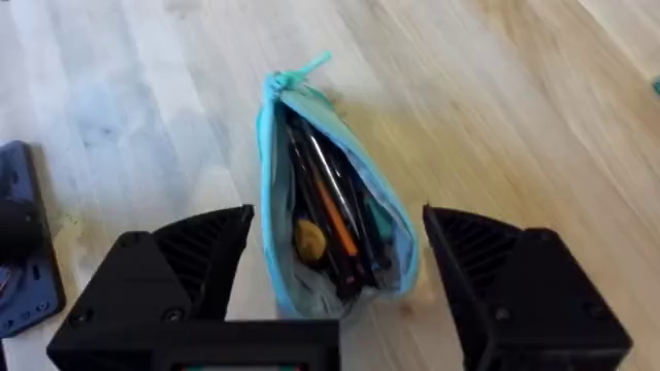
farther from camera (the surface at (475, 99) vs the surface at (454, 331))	The surface at (475, 99).
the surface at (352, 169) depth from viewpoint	13.4 inches.
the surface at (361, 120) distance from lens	15.4 inches.
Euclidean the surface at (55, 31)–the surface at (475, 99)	20.2 inches.
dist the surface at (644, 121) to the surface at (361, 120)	10.5 inches.
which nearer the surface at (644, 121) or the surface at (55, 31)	The surface at (644, 121).
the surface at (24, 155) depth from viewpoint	16.3 inches.
